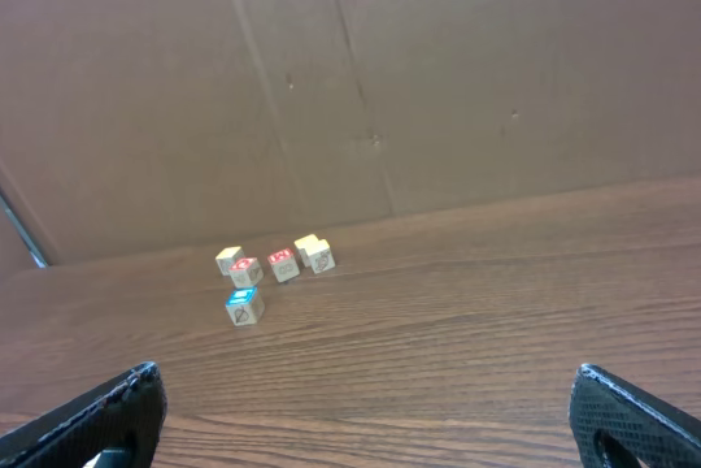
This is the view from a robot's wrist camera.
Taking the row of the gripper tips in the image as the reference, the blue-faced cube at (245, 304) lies above it.
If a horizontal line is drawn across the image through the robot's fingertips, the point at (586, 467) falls below it.
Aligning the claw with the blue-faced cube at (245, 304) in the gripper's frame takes 5 inches to the left and 8 inches down.
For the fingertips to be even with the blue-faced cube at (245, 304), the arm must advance 13 inches.
